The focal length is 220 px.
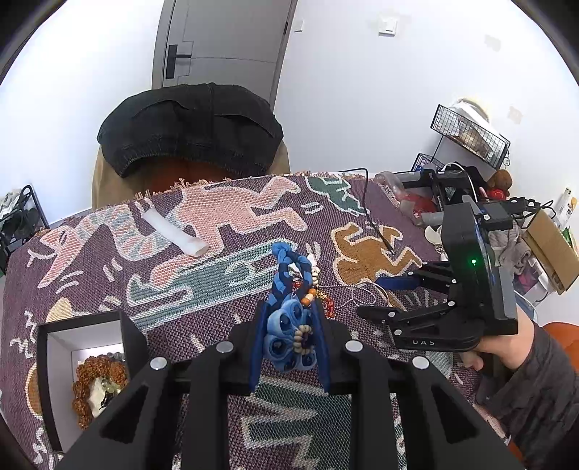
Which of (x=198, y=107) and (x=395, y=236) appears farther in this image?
(x=198, y=107)

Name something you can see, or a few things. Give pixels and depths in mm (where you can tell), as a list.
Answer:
- blue braided fabric necklace [289,325]
- brown bead string [98,368]
- black garment [192,126]: 445 mm
- white tube [175,234]: 267 mm

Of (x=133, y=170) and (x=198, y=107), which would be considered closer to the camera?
(x=133, y=170)

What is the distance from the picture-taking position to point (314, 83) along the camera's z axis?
3.643ft

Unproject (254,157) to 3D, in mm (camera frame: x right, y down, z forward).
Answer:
(-86, -191, 518)

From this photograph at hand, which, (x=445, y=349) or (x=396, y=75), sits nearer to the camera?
(x=445, y=349)

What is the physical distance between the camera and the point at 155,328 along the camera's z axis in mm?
177

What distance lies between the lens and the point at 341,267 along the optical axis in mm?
290

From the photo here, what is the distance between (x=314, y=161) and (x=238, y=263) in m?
1.18

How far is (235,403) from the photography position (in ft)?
0.47

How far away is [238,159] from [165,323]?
0.42 meters

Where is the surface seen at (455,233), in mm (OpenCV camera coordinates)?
(116, -3, 124)

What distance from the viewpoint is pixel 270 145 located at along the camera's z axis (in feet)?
1.75

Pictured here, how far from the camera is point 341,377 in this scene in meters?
0.06

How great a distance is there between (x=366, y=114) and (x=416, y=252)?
83.9cm

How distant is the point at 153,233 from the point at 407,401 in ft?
1.06

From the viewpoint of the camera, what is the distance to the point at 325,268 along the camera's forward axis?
282mm

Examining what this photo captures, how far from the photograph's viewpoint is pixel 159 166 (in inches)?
16.44
